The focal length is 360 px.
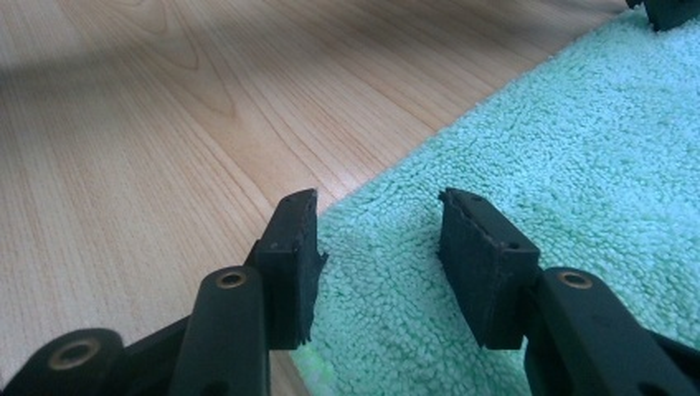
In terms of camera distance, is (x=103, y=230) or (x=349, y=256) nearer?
(x=349, y=256)

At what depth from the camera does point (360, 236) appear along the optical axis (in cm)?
9.9

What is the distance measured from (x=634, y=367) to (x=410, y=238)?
5.6 cm

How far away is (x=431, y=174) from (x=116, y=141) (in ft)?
0.420

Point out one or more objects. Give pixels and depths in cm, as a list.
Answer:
- towel (578, 141): 11.8 cm
- table (124, 124): 15.2 cm

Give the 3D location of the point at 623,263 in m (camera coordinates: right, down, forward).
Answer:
(0.069, 0.017, 0.090)

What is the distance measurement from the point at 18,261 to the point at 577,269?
162 mm

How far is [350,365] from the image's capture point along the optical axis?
0.081 m

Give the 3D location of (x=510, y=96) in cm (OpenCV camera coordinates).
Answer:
(6.5, -4.1, 14.3)

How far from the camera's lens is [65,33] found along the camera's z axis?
7.58 inches

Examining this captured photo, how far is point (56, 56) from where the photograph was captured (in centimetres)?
18.1

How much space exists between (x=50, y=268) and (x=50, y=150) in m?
0.057

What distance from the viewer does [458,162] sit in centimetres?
11.7

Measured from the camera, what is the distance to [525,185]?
10.6 centimetres

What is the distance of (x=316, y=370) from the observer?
81 millimetres

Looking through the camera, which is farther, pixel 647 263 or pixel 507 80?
pixel 507 80

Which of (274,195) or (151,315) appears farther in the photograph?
(274,195)

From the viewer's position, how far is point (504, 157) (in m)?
0.116
